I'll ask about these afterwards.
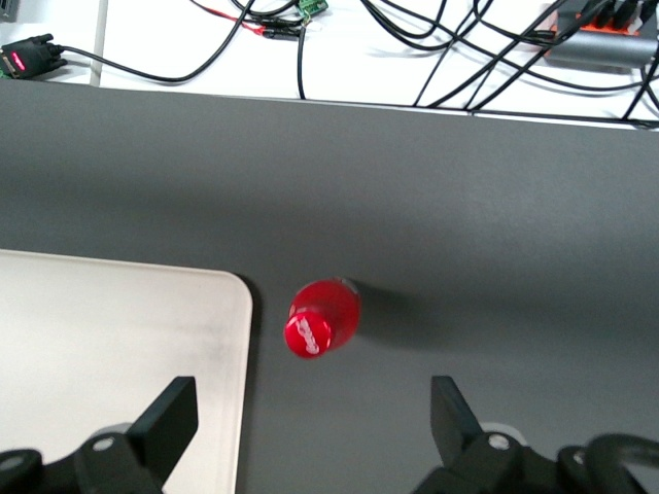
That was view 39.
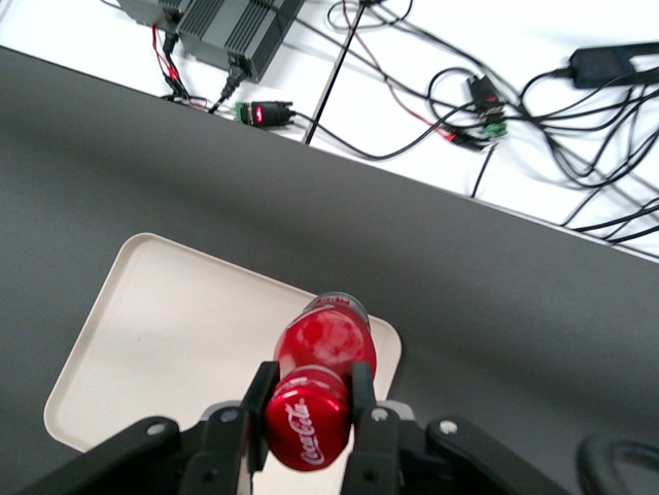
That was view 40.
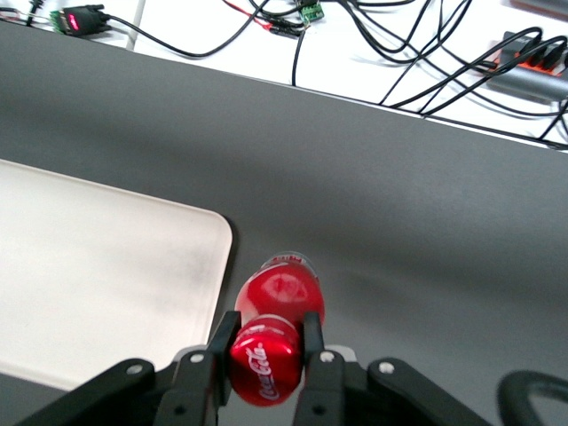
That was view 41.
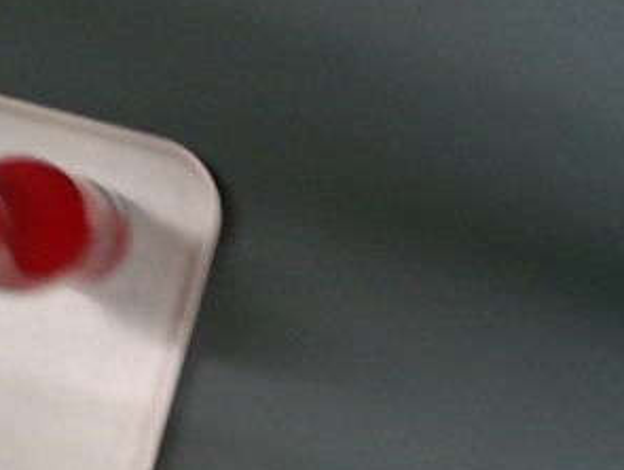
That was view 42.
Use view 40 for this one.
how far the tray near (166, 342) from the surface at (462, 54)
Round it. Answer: 0.55 metres.
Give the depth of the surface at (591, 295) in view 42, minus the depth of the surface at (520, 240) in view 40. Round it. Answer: -0.07 metres.
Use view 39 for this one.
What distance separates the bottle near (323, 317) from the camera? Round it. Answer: 0.22 metres.
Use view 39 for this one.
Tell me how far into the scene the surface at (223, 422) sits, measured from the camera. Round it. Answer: 0.40 metres.
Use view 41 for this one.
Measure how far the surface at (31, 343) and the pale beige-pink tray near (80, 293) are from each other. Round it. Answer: 0.09 metres.
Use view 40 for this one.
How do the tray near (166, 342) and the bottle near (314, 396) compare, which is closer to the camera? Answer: The bottle.
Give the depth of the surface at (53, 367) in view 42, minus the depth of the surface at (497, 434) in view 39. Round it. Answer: 0.30 metres.
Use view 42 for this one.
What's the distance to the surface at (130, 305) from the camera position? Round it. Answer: 0.40 metres.
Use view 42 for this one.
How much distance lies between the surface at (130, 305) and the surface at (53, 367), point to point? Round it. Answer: 0.05 metres.
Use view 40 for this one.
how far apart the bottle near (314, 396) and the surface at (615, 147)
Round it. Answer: 0.57 metres.
